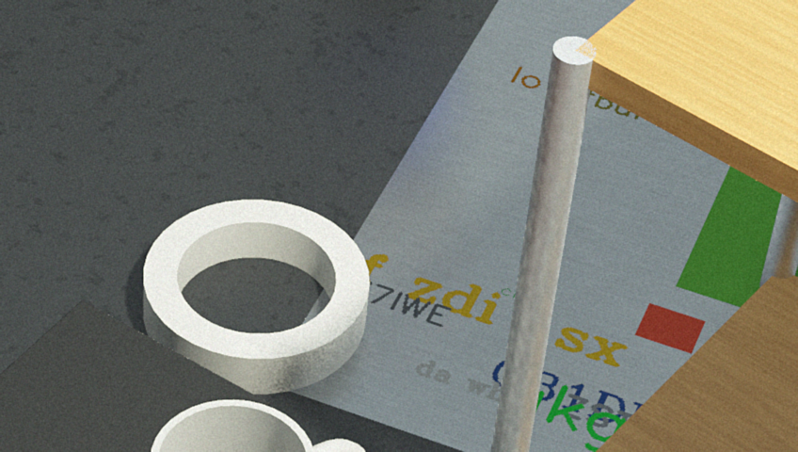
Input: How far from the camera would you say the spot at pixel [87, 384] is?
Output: 1097mm
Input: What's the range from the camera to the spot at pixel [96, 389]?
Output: 1096mm
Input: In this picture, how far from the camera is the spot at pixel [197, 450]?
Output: 1027mm
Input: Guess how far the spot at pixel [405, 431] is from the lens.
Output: 1166mm
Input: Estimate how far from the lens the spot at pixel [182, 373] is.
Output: 1106mm
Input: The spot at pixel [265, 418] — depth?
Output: 1016mm
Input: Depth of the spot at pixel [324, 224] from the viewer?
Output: 1228mm
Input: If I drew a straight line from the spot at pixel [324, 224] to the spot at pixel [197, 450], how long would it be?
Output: 226mm
